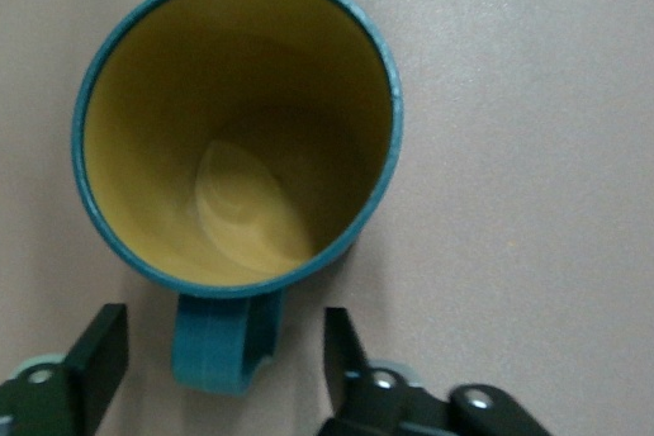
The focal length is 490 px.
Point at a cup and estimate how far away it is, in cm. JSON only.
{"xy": [236, 126], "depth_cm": 21.8}
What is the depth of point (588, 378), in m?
0.176
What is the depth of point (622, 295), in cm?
18.0
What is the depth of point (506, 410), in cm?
10.1
